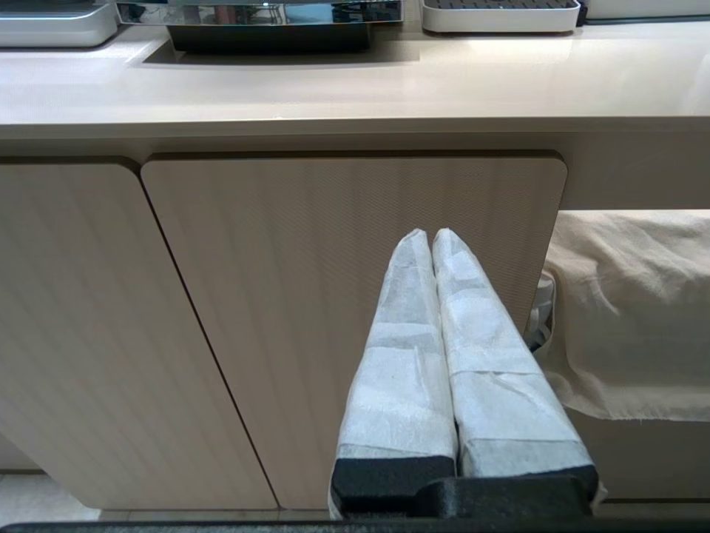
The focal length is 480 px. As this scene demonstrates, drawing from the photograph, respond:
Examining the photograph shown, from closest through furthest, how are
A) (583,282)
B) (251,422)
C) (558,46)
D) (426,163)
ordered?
1. (426,163)
2. (558,46)
3. (583,282)
4. (251,422)

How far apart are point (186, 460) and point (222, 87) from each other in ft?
2.205

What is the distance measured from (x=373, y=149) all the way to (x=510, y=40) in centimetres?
26.7

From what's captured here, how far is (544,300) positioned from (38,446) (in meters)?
0.893

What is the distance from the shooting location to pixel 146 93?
0.487 meters

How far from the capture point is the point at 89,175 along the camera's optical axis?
47.3 centimetres

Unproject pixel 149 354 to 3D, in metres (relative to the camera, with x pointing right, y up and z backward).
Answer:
(-0.275, -0.119, -0.663)

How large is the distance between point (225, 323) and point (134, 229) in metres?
0.160

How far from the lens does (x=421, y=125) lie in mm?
422

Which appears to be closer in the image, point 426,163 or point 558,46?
point 426,163

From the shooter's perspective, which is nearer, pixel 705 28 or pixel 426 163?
pixel 426 163

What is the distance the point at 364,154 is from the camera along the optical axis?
1.452ft

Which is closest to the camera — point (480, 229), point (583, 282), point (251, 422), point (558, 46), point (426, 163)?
point (426, 163)

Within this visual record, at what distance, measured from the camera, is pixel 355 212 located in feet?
1.581

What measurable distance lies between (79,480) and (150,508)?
16.1 cm

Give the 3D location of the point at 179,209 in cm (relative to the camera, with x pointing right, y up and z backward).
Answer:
(-17.4, 5.7, -49.2)

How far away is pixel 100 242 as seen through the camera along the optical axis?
0.531 meters

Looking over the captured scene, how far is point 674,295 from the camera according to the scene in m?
0.705

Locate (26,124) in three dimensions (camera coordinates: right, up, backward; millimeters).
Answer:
(-290, 126, -447)

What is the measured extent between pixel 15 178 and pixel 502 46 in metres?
0.532

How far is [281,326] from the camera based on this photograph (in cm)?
60.7

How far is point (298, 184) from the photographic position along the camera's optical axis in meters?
0.464

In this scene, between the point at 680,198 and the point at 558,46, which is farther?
the point at 558,46
